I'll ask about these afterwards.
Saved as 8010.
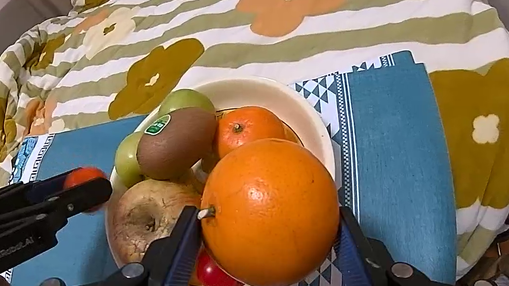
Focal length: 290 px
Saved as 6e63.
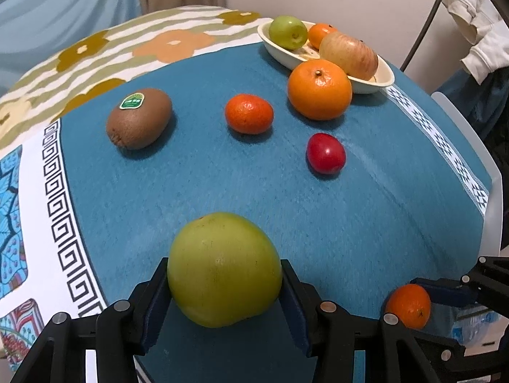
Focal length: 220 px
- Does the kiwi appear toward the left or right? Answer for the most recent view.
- left
